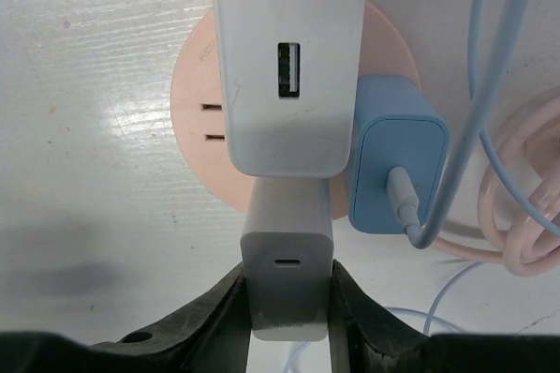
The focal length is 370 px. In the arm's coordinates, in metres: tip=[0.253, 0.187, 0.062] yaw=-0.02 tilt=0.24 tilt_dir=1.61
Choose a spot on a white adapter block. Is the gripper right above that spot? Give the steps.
White adapter block: pixel (288, 52)
Spot straight below the gripper: (290, 268)
Offset right in the image ≈ 0.002 m
Offset up in the image ≈ 0.084 m
Image right, in the arm's axes = (cos(yaw), sin(yaw)) = (cos(-0.02), sin(-0.02)) = (1.000, -0.020)
Image up, in the arm's axes = (-sin(yaw), cos(yaw)) = (0.020, 1.000)
Move = offset right × image right + offset up × image up = 0.002 × (1.000, -0.020) + 0.084 × (0.020, 1.000) = (0.004, 0.084) m
Goal = tip + move = (0.253, 0.187) + (0.004, 0.084) = (0.257, 0.271) m
Distance to move = √(0.004² + 0.084²) = 0.084 m
Lined up (within 0.02 m)? 0.084 ≥ 0.02, so no
